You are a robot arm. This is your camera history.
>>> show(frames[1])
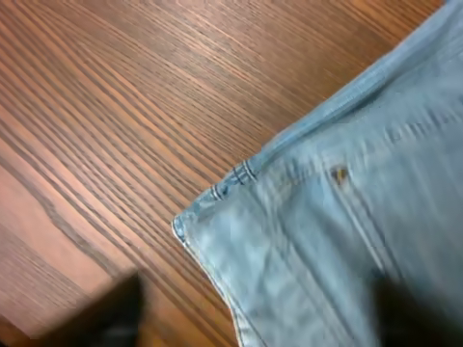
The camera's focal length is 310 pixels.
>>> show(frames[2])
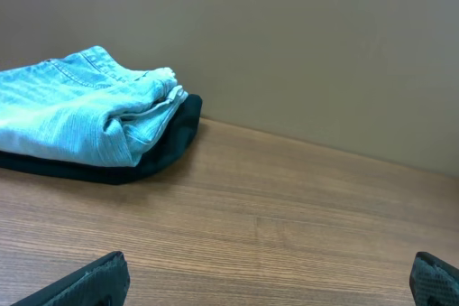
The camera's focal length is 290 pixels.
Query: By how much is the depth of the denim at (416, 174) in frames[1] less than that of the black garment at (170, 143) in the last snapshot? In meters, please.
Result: 0.214
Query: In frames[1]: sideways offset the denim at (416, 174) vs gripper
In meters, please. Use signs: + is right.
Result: +0.098
